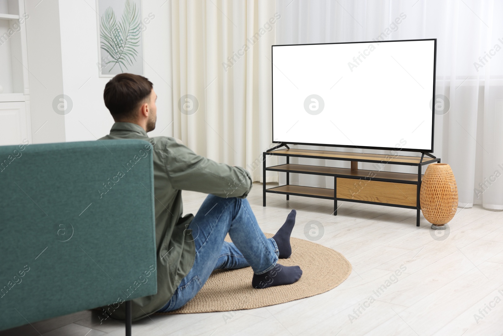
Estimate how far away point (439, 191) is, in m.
3.00
